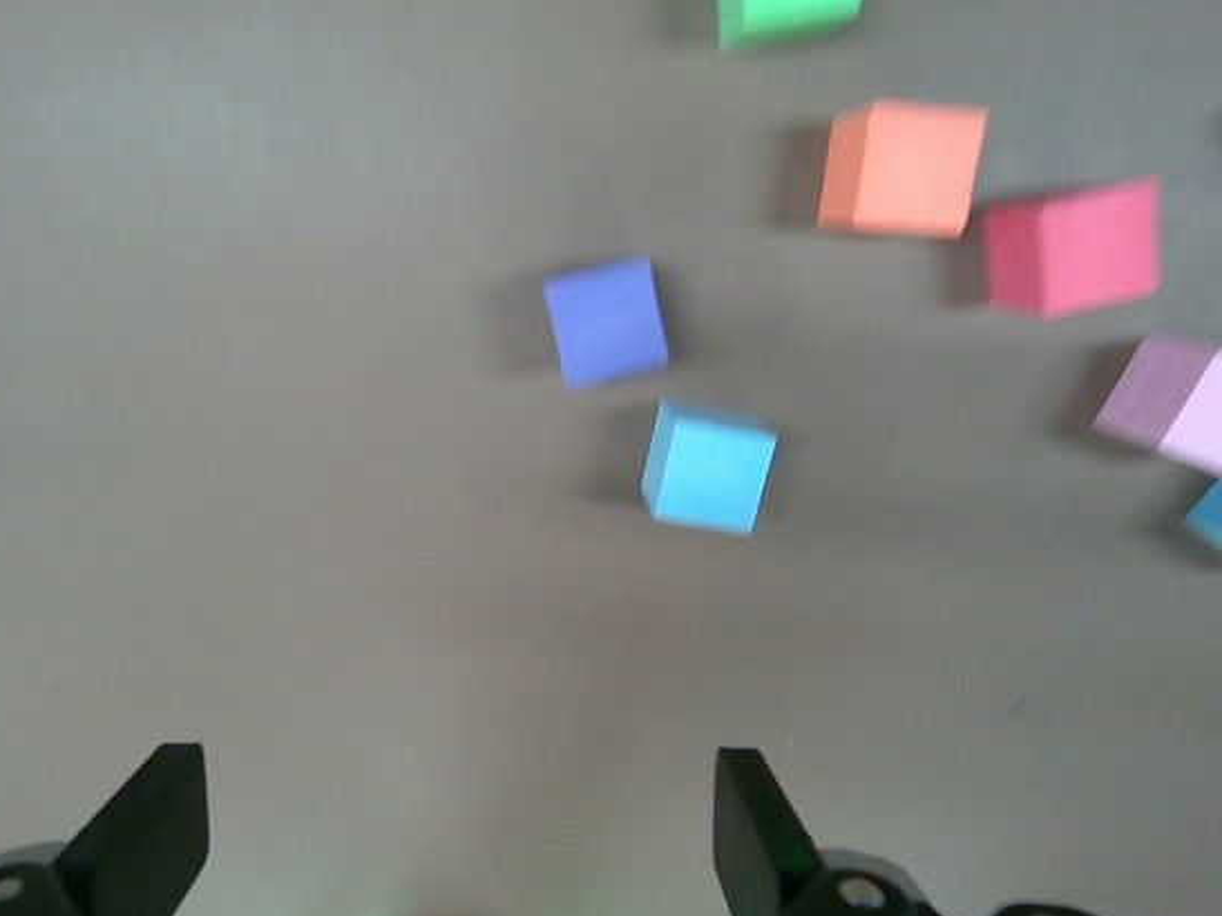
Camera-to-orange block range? about 46 centimetres
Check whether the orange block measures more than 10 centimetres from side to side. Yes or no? no
